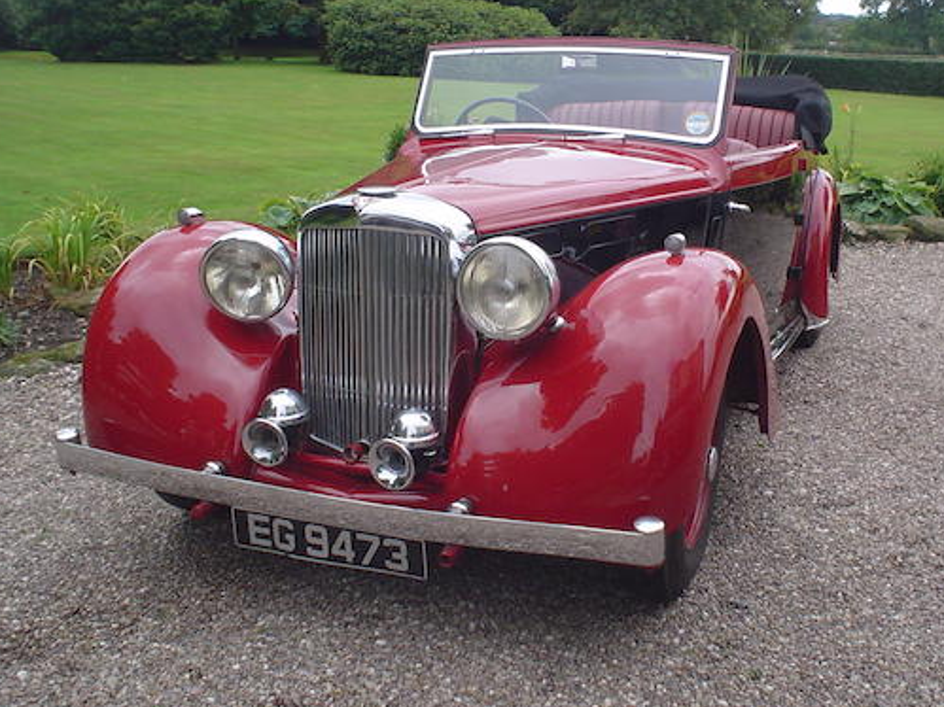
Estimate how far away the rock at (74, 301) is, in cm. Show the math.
Edges: (53, 302), (98, 298)
True size: about 27.6 cm
Apparent size = sqrt((98 - 53)^2 + (302 - 298)^2) = 45 px
Focal length: about 960 px
Distance = focal length * true size / apparent size = 960 * 27.6 / 45 = 588.8 cm
